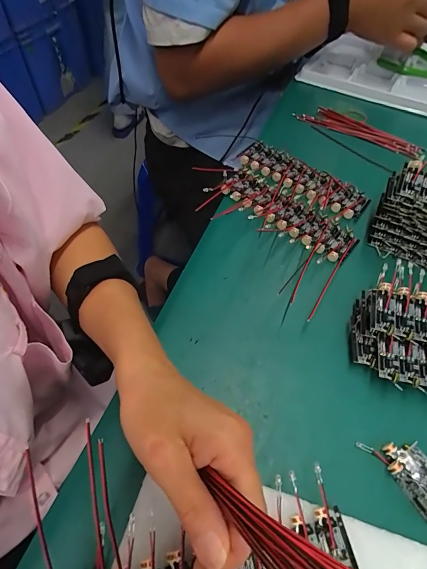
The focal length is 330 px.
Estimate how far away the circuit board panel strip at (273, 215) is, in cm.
36.2
